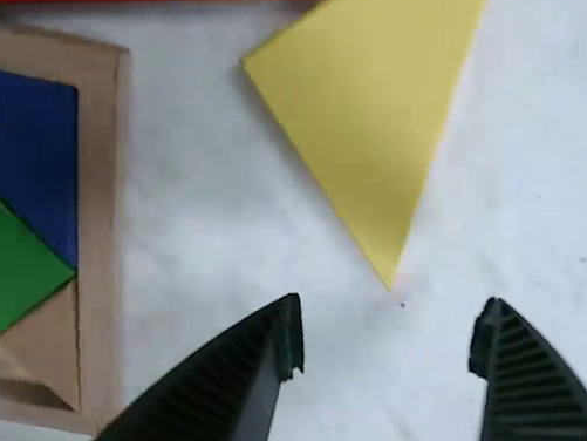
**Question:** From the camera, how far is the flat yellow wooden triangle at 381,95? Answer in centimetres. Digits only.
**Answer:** 12.5

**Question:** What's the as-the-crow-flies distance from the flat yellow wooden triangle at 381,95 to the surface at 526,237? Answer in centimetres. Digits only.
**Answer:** 5.7

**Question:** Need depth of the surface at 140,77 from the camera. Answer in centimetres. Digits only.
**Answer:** 13.4

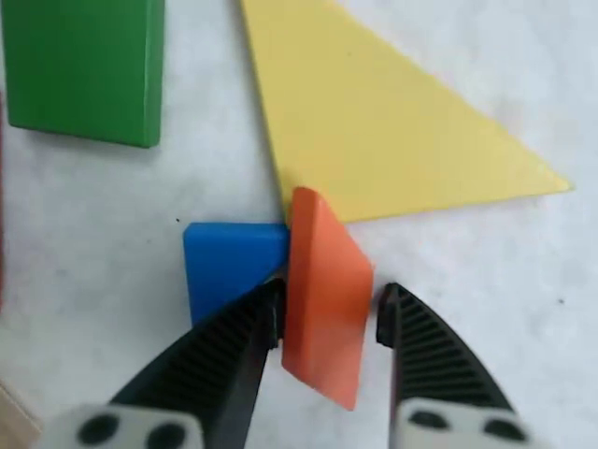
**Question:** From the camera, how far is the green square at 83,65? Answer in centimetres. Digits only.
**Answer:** 10.0

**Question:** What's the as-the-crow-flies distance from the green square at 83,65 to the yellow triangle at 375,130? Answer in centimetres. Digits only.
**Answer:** 7.1

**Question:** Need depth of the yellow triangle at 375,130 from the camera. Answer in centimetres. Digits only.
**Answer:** 10.1

